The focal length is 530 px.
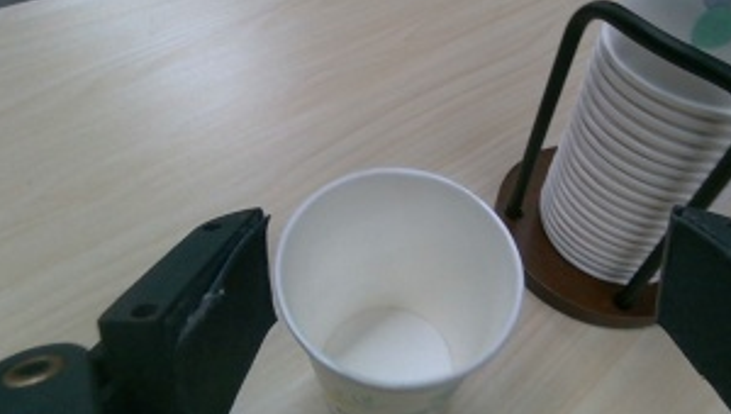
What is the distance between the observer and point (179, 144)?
0.293m

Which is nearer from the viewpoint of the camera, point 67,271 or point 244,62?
point 67,271

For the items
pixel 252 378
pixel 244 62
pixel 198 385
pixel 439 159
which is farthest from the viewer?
pixel 244 62

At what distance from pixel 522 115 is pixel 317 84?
12.8cm

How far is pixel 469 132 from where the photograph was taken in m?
0.307

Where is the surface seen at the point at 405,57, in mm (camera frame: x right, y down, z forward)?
(27, -100, 351)

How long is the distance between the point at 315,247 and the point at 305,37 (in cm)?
22.3

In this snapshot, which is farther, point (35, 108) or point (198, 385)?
point (35, 108)

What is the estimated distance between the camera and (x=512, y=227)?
25.0 centimetres

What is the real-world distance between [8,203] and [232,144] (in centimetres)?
10.6

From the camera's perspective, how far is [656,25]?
153mm

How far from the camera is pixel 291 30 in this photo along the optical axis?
0.366 metres

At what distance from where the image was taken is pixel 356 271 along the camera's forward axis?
20.8 cm

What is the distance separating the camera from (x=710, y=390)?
0.688ft

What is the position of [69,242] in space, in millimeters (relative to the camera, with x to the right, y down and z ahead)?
(-133, 16, 252)

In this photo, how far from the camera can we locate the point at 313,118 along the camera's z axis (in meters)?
0.309

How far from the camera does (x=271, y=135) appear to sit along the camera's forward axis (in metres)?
0.299

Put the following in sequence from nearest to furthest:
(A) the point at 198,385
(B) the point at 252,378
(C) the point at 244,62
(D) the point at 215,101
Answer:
(A) the point at 198,385 < (B) the point at 252,378 < (D) the point at 215,101 < (C) the point at 244,62

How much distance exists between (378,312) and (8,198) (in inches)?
7.31

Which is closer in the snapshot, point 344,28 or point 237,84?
point 237,84

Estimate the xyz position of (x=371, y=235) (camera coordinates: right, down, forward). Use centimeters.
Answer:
(0.3, 1.0, 19.5)

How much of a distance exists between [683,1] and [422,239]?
112 mm

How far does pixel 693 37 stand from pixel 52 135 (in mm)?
301
